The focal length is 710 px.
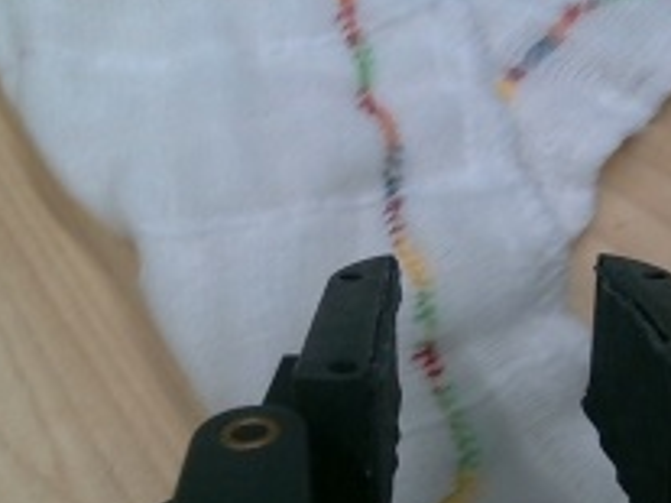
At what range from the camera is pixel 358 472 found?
0.231 feet

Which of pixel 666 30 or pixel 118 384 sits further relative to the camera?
pixel 666 30

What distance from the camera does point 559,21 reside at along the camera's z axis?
6.96 inches

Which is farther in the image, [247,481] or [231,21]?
[231,21]

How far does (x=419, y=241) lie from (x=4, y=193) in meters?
0.091

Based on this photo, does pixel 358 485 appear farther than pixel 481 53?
No

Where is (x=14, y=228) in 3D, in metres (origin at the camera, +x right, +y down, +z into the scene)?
(-0.066, -0.005, 0.158)

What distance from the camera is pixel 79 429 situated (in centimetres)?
13.5

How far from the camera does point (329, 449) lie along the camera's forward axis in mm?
71

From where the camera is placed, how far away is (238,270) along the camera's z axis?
0.129m

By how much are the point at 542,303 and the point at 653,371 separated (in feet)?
0.196

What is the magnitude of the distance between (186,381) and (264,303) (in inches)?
0.75

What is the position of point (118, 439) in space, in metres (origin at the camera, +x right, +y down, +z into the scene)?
(-0.039, 0.034, 0.134)

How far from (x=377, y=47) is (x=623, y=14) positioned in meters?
0.067

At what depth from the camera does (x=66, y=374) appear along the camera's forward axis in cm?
14.1

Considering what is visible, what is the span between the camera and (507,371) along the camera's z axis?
12.0 cm

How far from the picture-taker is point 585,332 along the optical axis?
126 mm
